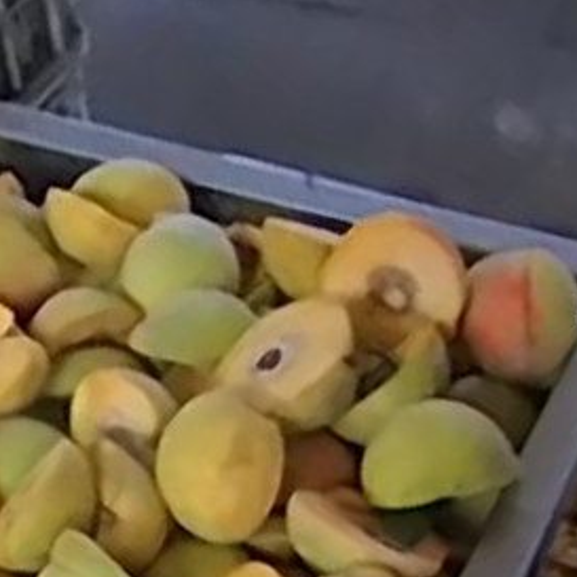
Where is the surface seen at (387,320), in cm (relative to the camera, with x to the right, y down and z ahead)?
(4.8, 1.5, 69.5)

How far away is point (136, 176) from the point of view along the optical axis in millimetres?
798

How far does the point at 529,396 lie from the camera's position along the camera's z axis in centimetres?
72.7

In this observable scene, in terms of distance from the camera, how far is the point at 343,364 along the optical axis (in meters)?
0.63

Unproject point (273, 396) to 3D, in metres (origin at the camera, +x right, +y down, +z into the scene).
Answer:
(-0.006, 0.047, 0.634)

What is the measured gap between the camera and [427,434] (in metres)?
0.61

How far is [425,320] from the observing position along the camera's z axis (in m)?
0.69

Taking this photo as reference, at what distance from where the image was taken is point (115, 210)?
0.79 m

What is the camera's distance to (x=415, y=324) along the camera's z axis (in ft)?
2.26

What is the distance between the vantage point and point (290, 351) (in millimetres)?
657

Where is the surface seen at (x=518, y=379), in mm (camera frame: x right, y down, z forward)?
(113, 44, 706)

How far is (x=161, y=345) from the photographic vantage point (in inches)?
27.79
